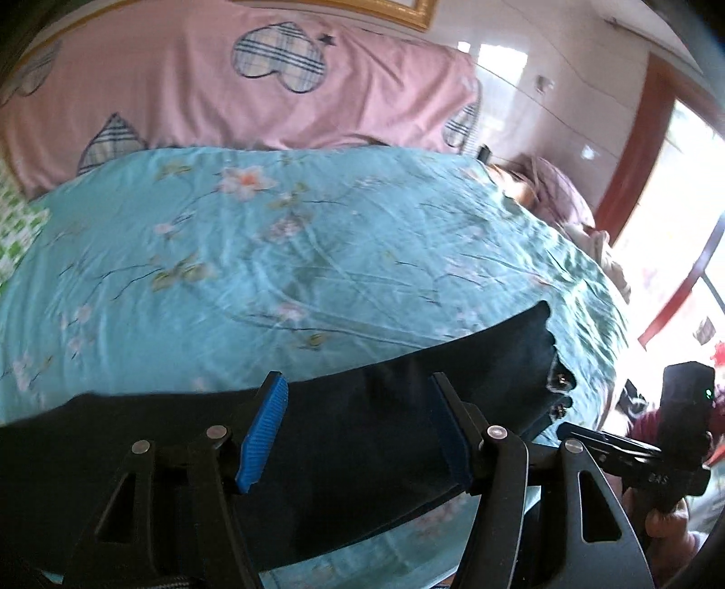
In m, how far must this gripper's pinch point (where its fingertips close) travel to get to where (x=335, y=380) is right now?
0.087

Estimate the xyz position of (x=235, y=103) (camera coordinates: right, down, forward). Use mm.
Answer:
(-234, -387, 400)

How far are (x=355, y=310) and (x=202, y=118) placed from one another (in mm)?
476

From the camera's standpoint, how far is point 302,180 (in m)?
0.451

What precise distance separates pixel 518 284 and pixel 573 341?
0.388 feet

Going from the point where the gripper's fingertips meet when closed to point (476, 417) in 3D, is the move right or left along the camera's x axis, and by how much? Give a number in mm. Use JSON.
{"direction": "right", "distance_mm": 40}

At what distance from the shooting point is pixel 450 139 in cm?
69.8

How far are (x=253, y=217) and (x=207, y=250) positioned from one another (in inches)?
3.68

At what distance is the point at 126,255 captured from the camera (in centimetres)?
26.9

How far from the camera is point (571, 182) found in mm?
1124

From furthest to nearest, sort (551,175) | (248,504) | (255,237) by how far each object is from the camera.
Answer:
(551,175), (255,237), (248,504)

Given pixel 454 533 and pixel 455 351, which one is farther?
pixel 455 351

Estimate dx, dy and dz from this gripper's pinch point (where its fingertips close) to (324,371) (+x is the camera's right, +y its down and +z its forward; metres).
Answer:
(-0.027, 0.024, 0.104)

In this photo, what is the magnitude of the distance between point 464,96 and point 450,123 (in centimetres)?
11.6

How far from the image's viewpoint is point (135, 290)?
243mm

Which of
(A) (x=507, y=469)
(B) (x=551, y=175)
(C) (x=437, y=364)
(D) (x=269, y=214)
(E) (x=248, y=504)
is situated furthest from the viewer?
(B) (x=551, y=175)

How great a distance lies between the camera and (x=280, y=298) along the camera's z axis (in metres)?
0.288

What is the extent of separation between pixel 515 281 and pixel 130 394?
1.591 feet

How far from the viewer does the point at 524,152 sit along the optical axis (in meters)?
1.154

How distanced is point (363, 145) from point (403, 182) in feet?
0.607

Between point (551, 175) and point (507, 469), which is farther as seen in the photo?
point (551, 175)

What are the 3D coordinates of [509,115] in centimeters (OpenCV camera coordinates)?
(70.6, -86.9, 92.4)

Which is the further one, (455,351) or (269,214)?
(269,214)

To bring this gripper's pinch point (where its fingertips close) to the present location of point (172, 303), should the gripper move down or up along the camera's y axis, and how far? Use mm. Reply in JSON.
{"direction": "up", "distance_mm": 35}

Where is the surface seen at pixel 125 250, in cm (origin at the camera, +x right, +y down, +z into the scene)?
(-30.8, -7.1, 27.3)

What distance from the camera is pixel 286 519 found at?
14.0 centimetres

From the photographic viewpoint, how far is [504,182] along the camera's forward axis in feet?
3.347
